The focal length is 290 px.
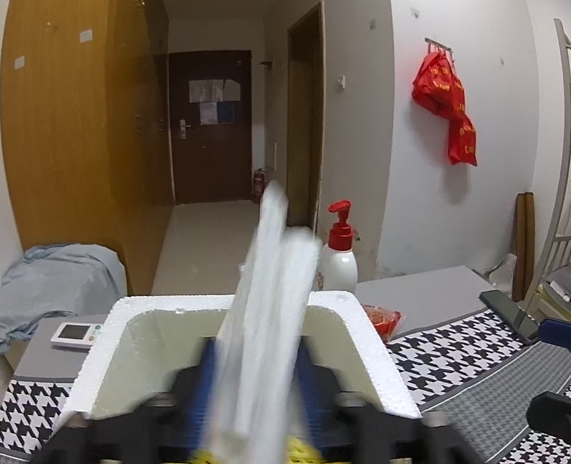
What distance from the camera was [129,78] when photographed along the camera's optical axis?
1311mm

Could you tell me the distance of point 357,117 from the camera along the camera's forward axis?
154.3 centimetres

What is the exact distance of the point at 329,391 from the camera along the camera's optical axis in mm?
78

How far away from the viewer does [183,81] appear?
3.131 m

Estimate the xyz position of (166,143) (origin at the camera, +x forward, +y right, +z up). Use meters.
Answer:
(3.151, -1.380, 1.092)

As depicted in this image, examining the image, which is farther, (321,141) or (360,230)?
(321,141)

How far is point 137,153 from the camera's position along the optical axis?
5.212 feet

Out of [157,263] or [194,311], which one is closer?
[194,311]

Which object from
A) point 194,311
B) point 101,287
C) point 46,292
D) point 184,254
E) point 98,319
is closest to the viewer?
point 194,311

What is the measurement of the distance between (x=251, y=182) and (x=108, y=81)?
2889 mm

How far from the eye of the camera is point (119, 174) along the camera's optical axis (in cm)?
121.1

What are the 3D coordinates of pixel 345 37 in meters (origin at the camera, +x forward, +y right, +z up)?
(1.488, 0.401, 1.219)

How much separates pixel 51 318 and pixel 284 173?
270.0 centimetres

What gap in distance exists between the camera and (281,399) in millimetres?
91

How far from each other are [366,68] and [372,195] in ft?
2.317

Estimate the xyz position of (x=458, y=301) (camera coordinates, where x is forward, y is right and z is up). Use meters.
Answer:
(0.485, 0.344, -0.124)

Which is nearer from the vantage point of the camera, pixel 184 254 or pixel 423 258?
pixel 423 258

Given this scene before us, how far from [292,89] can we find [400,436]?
2.818 metres

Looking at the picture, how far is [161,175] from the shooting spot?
2591 mm

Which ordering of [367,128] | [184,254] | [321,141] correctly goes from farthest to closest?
[184,254]
[321,141]
[367,128]

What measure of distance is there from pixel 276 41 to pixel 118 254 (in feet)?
9.156

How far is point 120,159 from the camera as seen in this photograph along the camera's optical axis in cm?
122.6

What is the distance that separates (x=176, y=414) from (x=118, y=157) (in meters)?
1.412
